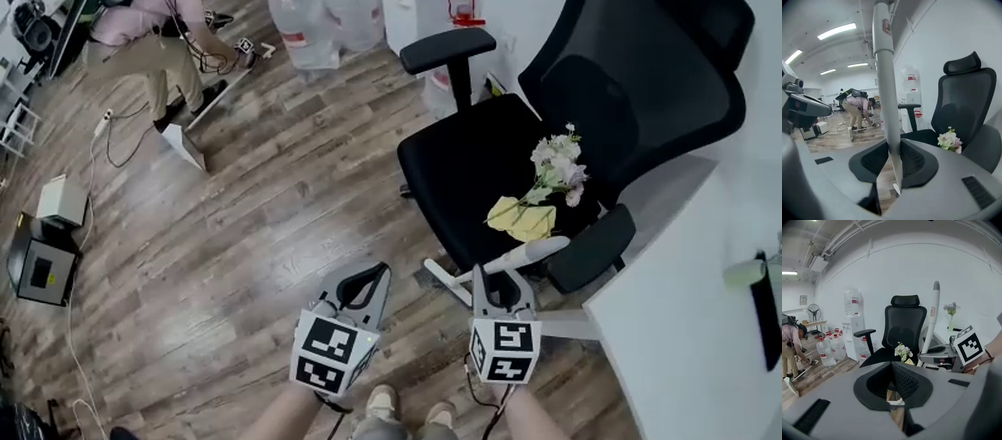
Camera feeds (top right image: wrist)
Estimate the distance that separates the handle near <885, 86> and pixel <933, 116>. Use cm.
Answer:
approx 68.6 centimetres
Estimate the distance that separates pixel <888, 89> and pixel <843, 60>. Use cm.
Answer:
approx 515.2 centimetres
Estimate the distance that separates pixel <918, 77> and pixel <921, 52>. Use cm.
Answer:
approx 44.1 centimetres
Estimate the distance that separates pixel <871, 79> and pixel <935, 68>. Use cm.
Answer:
approx 481.8 centimetres
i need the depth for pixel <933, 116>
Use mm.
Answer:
Maybe 593 millimetres.
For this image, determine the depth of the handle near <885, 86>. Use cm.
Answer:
Roughly 6.9 centimetres from the viewpoint.
